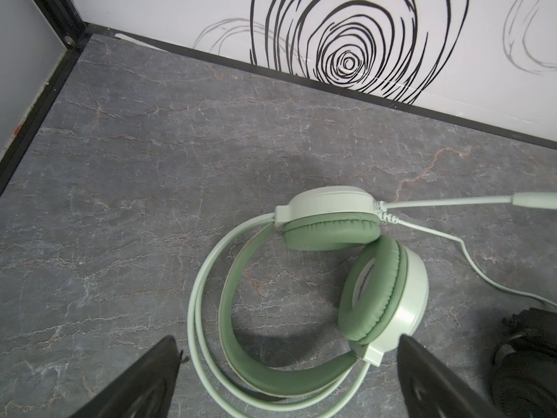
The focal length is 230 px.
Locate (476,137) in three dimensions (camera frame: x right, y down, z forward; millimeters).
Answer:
(353, -119, 400)

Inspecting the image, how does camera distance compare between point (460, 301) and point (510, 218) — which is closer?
point (460, 301)

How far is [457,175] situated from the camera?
0.365m

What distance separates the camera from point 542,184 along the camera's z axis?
0.386m

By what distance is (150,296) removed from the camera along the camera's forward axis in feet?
0.812

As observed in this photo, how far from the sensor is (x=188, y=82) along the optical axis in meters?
0.349

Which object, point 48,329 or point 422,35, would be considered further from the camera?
point 422,35

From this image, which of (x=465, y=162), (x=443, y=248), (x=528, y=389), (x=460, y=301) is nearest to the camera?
(x=528, y=389)

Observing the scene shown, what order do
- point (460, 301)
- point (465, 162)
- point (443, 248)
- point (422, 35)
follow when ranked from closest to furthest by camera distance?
point (460, 301)
point (443, 248)
point (422, 35)
point (465, 162)

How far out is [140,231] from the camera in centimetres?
26.8

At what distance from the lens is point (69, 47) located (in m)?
0.374

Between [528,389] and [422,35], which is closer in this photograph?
[528,389]

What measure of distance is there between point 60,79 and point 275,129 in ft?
0.963

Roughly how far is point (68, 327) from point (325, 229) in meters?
0.258

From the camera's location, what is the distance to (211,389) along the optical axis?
20.3 cm

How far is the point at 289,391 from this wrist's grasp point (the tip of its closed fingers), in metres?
0.137

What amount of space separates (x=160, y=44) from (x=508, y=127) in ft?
2.141

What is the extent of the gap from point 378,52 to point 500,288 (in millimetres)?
373

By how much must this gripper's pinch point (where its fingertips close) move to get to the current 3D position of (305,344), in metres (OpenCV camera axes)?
(0.027, 0.086, 0.159)

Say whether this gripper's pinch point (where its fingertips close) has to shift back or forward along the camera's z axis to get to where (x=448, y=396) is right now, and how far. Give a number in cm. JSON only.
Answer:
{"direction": "back", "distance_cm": 3.4}

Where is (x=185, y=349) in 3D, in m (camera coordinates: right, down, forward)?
(-0.093, 0.132, 0.236)

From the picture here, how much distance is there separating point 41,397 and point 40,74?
0.382 metres

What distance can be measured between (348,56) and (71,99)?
399mm

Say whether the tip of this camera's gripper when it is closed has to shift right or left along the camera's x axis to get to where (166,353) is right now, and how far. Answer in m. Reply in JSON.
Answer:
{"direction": "left", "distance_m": 0.048}

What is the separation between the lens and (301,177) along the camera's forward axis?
1.055ft

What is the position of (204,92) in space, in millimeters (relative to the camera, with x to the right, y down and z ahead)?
(-106, -157, 346)

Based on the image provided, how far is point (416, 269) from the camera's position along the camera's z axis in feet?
0.650
